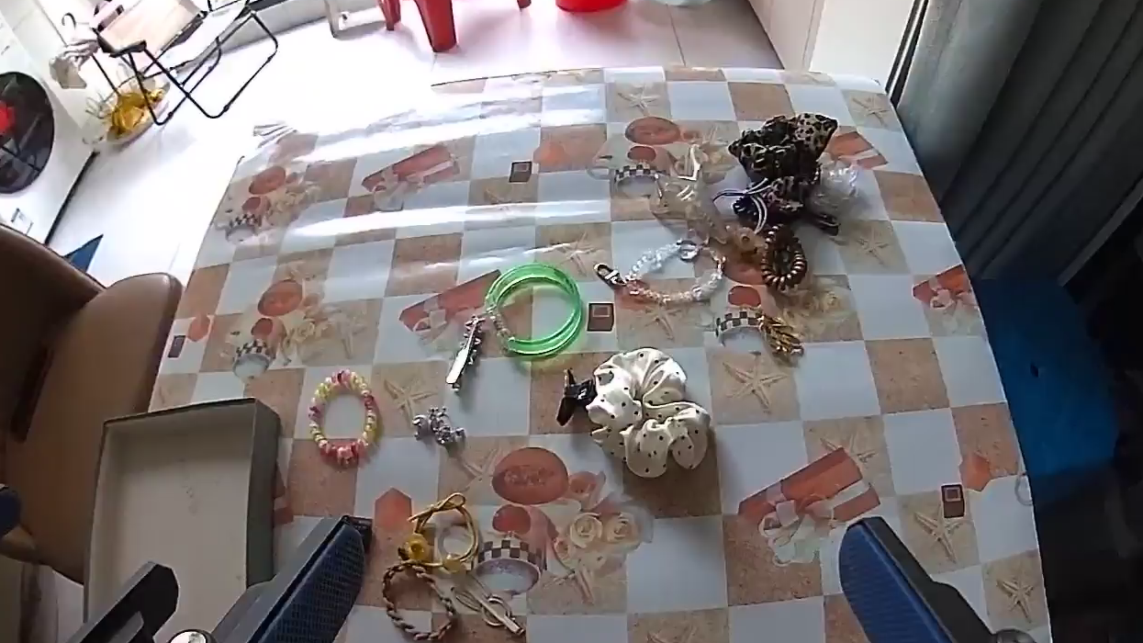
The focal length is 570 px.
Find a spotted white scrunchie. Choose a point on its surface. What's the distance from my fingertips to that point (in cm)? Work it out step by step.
Where the fingertips would meet: at (603, 518), depth ≈ 12.9 cm
Spotted white scrunchie: at (642, 414), depth ≈ 36.8 cm
Ahead = object depth - fingertip depth = 36.8 - 12.9 = 23.9 cm
Right of the fingertips ≈ 2.7 cm
Down from the fingertips ≈ -0.3 cm
Distance = sqrt(ahead^2 + right^2 + down^2) = sqrt(23.9^2 + 2.7^2 + (-0.3)^2) = 24.1 cm
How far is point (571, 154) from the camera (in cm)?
51.6
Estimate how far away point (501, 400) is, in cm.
41.5
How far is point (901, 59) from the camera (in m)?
0.54
